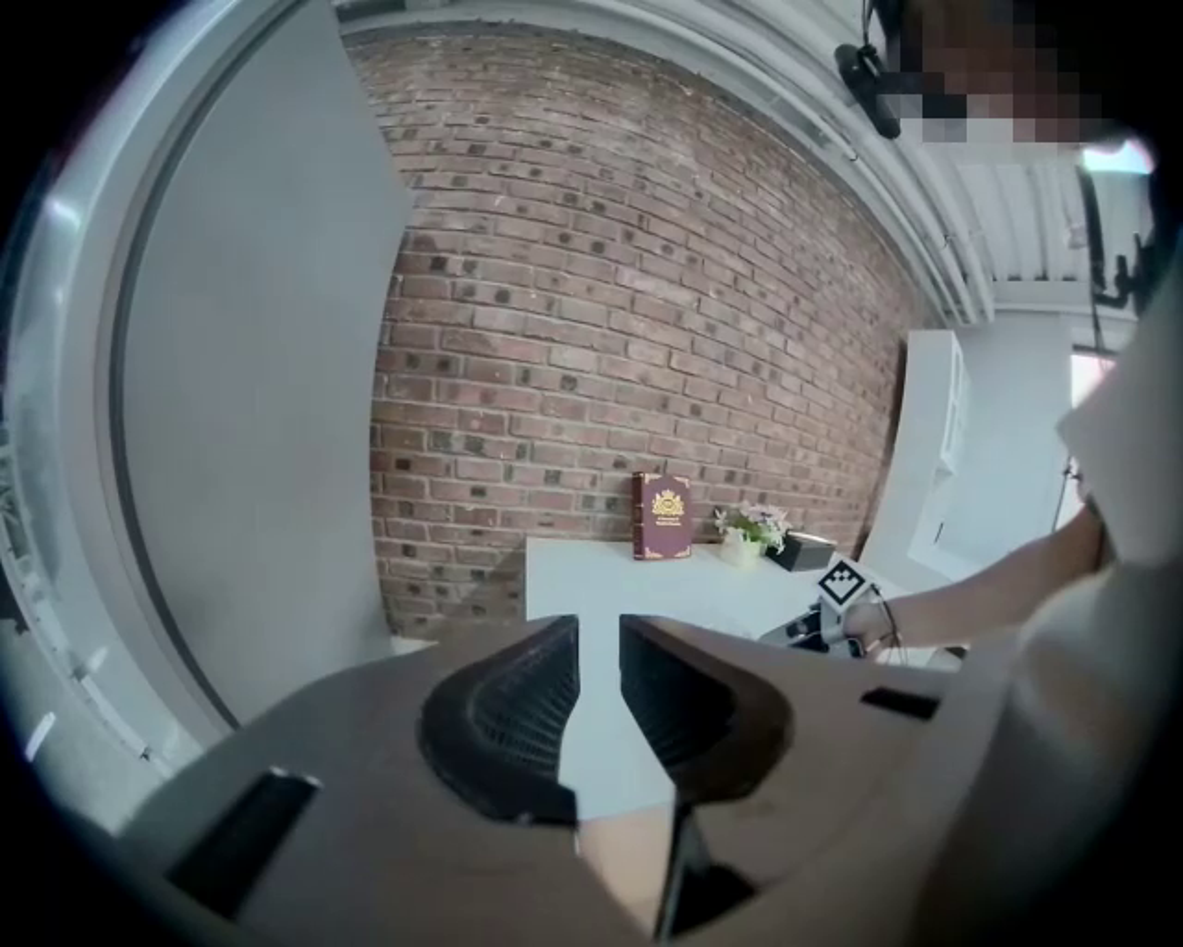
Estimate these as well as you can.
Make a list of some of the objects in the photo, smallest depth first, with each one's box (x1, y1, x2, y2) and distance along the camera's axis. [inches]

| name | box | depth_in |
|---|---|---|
| black tissue box | [765, 533, 835, 572] | 27.4 |
| dark red book | [632, 474, 693, 560] | 27.6 |
| potted white flower plant | [713, 503, 793, 568] | 27.9 |

